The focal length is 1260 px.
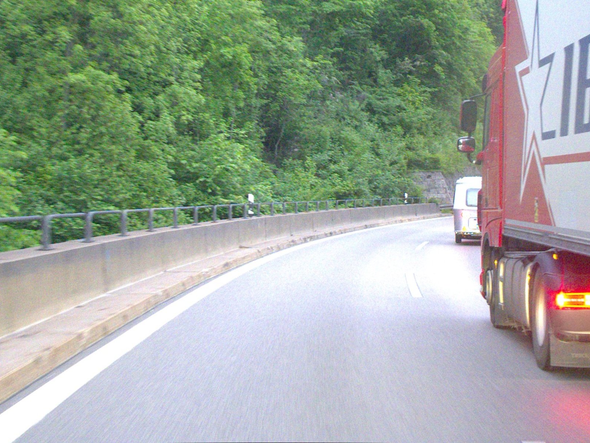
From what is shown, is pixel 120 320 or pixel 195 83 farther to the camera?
pixel 195 83

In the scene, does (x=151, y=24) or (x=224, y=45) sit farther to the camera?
(x=224, y=45)

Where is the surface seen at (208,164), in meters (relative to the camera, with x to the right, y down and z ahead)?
(-3.94, -2.57, 57.87)

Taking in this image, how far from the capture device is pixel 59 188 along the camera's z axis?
164 feet

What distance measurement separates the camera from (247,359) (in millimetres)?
12056

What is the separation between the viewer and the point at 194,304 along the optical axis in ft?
57.6

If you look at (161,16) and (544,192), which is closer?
(544,192)

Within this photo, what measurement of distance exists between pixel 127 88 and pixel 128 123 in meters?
13.4

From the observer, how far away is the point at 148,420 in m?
8.58

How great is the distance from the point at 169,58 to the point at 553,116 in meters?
52.0

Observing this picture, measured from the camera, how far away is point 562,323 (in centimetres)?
1099

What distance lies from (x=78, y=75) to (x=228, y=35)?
50.8 feet

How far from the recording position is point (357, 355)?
1241 centimetres

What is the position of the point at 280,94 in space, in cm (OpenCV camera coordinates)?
(-91, -791, 7936)

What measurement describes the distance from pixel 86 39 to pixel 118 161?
22.6 feet

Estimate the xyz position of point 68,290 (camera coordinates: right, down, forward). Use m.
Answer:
(-2.58, 0.78, 14.34)

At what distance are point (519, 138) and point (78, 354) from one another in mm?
5090

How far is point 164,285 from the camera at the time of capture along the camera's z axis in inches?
736

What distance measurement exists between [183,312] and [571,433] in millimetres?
8313

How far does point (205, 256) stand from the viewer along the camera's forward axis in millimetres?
25460

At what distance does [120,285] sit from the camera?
17431 millimetres

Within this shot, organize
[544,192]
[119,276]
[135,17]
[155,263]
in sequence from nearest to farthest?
[544,192], [119,276], [155,263], [135,17]

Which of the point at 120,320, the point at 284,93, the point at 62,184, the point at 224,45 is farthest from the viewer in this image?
the point at 284,93
